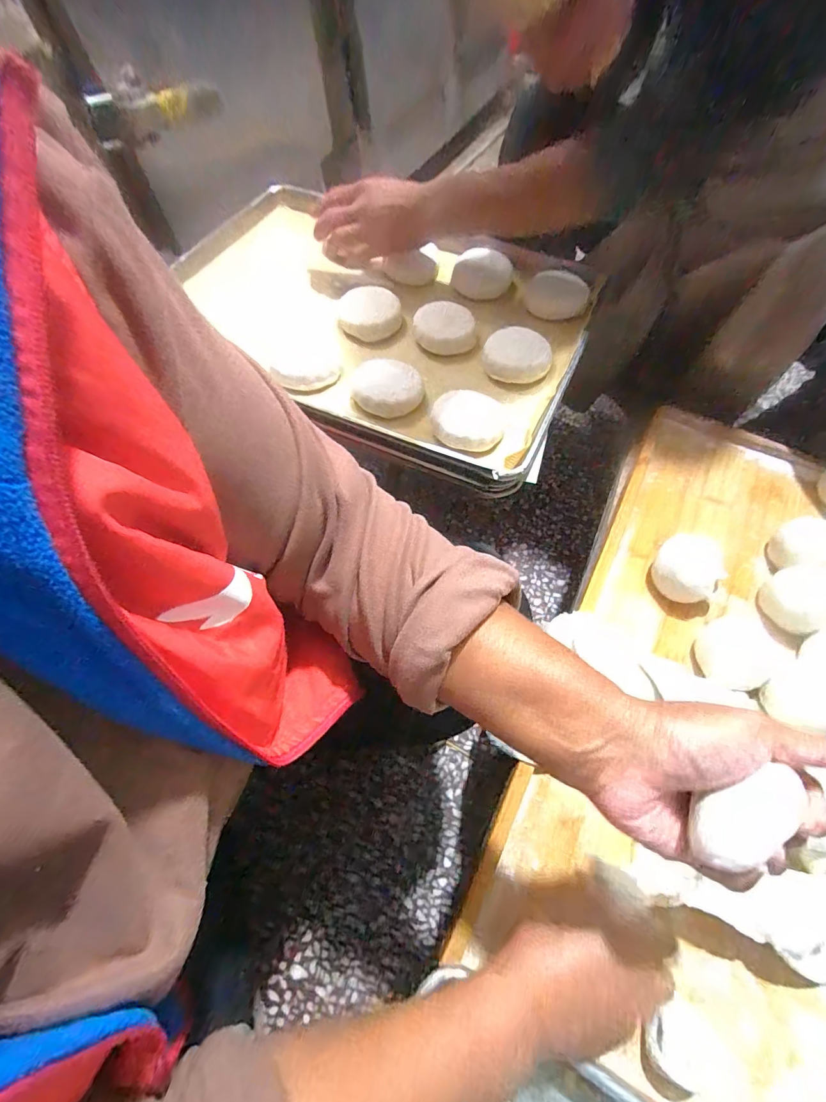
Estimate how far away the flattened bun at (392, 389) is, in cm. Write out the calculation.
Edge pixels: (350, 389), (424, 389)
Real size ≈ 9.0 cm
Size in pixels = 424 - 350 = 74 px
Focal length ≈ 440 px
Distance = focal length × real size / size in pixels = 440 × 9.0 / 74 = 53.5 cm
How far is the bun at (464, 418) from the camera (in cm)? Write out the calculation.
Edge pixels: (429, 418), (507, 418)
Real size ≈ 8.9 cm
Size in pixels = 507 - 429 = 78 px
Distance = focal length × real size / size in pixels = 440 × 8.9 / 78 = 50.2 cm
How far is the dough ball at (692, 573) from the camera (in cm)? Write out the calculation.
Edge pixels: (649, 573), (726, 573)
Real size ≈ 8.6 cm
Size in pixels = 726 - 649 = 77 px
Distance = focal length × real size / size in pixels = 440 × 8.6 / 77 = 49.1 cm
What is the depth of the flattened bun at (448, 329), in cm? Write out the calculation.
Edge pixels: (412, 329), (477, 329)
Real size ≈ 8.5 cm
Size in pixels = 477 - 412 = 65 px
Distance = focal length × real size / size in pixels = 440 × 8.5 / 65 = 57.5 cm
